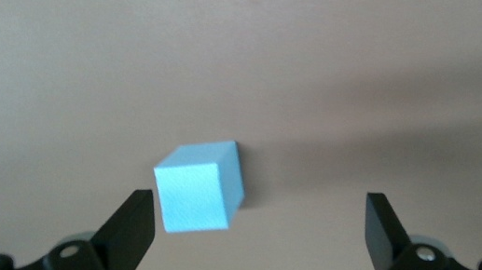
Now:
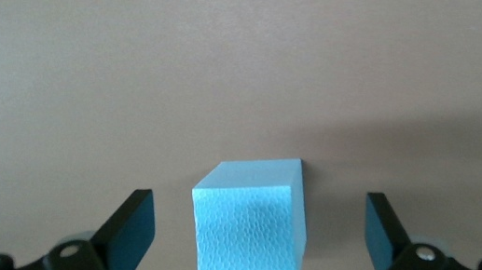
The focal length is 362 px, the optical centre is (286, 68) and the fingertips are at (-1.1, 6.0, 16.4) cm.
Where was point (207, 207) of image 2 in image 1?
[165, 180]
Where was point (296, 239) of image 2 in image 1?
[228, 196]
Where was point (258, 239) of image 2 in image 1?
[201, 198]
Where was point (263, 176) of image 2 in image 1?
[206, 156]
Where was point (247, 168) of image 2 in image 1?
[198, 150]
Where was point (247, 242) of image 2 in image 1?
[194, 201]
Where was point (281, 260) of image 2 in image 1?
[216, 210]
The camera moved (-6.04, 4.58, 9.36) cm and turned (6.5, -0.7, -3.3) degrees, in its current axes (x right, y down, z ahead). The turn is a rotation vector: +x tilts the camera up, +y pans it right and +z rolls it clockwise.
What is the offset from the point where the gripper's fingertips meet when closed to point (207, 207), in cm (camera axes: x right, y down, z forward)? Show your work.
Match in image 1: (165, 180)
Lens distortion: small
Corrected for the turn = (165, 180) rotated by (-6.5, 0.7, 3.3) degrees = (157, 219)
Disparity in x = 157 - 207 = -50 px
Pixels from centre = 157 - 286 = -129 px
Depth = (focal length * move right - pixels from centre * move ahead) / disparity = (362 * (-6.04) - (-129) * 9.36) / (-50) = (-2186.48 - (-1207.44)) / (-50) = -979.04 / (-50) = 19.6 cm
Right of the camera = (x - centre x) * depth / focal length = (207 - 286) * 19.6 / 362 = -4.3 cm
Down from the camera = (y - centre y) * depth / focal length = (207 - 68) * 19.6 / 362 = 7.5 cm
Offset = (right, down, depth) - fingertips = (-4.3, 7.5, 19.6) - (-1.1, 6.0, 16.4) = (-3.2, 1.5, 3.2) cm
Between the fingers? no
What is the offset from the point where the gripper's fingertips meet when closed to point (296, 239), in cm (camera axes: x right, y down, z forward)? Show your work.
Match in image 1: (228, 196)
Lens distortion: small
Corrected for the turn = (228, 196) rotated by (-6.5, 0.7, 3.3) degrees = (221, 240)
Disparity in x = 221 - 296 = -75 px
Pixels from centre = 221 - 286 = -65 px
Depth = (focal length * move right - pixels from centre * move ahead) / disparity = (362 * (-6.04) - (-65) * 9.36) / (-75) = (-2186.48 - (-608.4)) / (-75) = -1578.08 / (-75) = 21.0 cm
Right of the camera = (x - centre x) * depth / focal length = (296 - 286) * 21.0 / 362 = 0.6 cm
Down from the camera = (y - centre y) * depth / focal length = (239 - 68) * 21.0 / 362 = 9.9 cm
Offset = (right, down, depth) - fingertips = (0.6, 9.9, 21.0) - (-1.1, 6.0, 16.4) = (1.7, 3.9, 4.6) cm
Between the fingers? no
